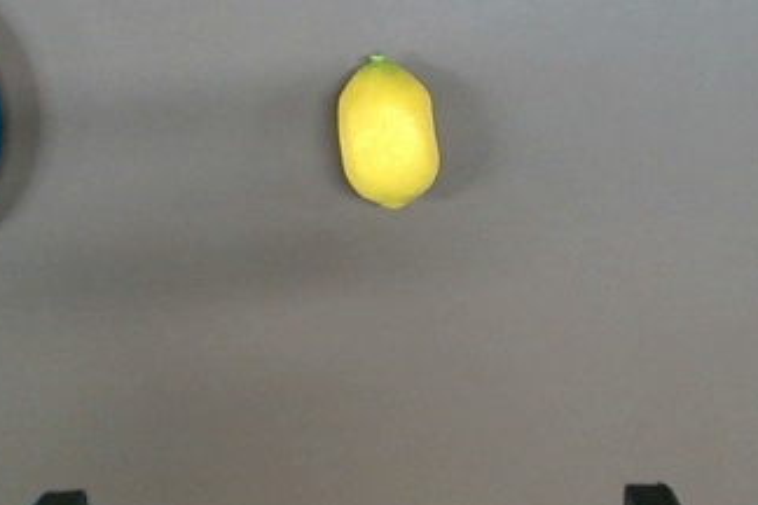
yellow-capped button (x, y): not visible
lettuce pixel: no lettuce in this image
